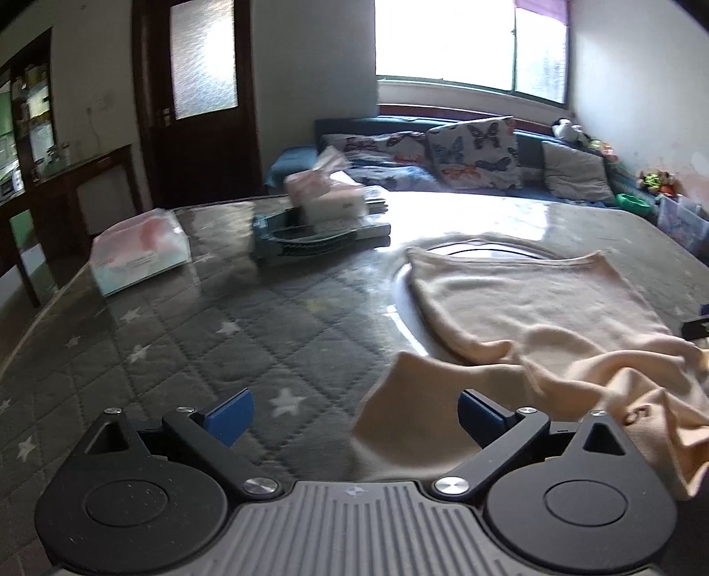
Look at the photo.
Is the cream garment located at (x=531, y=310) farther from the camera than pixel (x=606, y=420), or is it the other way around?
cream garment located at (x=531, y=310)
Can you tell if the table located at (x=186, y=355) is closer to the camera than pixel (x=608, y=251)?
Yep
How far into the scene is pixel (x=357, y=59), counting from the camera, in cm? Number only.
157.4
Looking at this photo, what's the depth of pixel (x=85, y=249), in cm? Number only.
127.4
